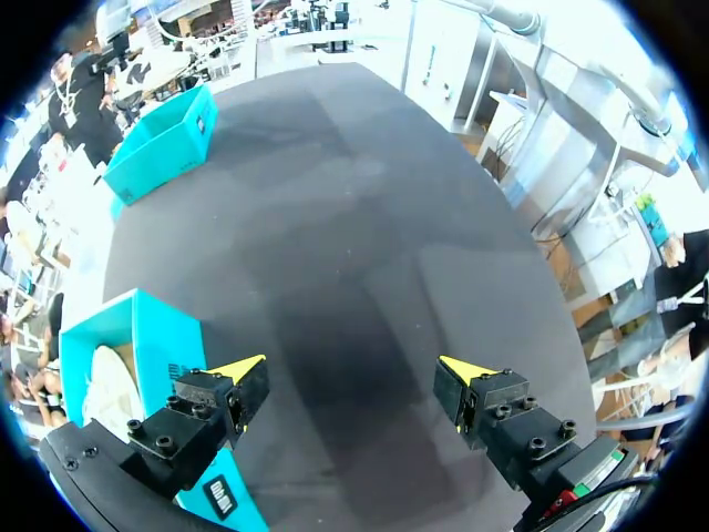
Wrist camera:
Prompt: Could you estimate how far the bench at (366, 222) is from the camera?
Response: About 38.4 centimetres

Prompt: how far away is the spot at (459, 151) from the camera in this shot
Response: About 48.4 centimetres

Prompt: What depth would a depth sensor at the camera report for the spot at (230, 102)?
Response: About 62.7 centimetres

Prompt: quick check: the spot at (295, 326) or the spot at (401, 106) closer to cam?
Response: The spot at (295, 326)

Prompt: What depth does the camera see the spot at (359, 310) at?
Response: About 32.2 centimetres

